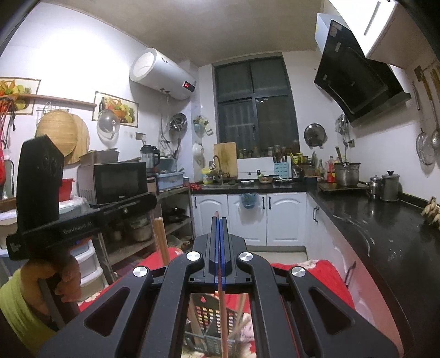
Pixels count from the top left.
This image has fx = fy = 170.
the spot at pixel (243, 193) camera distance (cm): 168.1
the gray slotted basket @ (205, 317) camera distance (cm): 28.8
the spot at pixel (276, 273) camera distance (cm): 7.3
